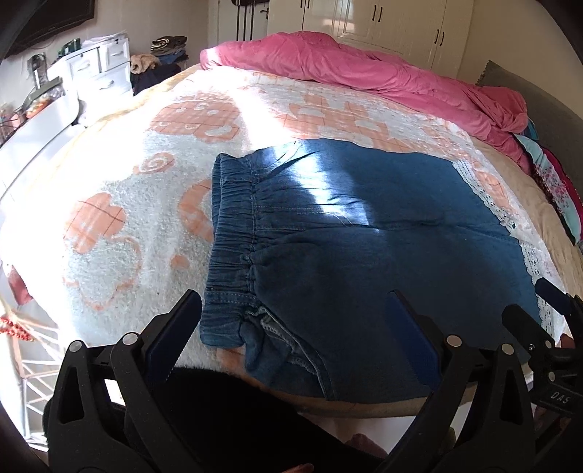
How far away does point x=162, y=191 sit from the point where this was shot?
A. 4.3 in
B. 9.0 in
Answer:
B
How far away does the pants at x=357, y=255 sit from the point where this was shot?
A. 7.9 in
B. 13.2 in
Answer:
A
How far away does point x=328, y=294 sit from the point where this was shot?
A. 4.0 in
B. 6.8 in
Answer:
B
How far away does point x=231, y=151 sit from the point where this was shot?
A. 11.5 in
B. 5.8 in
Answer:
A
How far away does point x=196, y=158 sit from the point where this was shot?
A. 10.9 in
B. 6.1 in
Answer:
A
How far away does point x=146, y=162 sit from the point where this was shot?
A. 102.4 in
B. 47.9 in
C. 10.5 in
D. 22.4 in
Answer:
C
